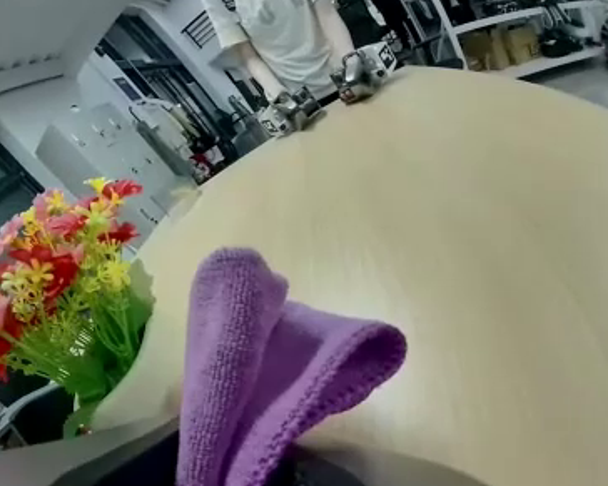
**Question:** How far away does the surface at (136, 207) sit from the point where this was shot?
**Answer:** 192.1 centimeters

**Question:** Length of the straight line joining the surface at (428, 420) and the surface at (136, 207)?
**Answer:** 240.4 centimeters

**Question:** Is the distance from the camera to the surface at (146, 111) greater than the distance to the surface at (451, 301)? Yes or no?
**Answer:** Yes

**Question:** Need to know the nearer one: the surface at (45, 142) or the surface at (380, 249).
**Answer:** The surface at (380, 249)

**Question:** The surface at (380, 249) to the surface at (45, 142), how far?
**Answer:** 268.6 centimeters

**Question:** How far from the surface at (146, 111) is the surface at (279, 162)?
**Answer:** 340.7 centimeters

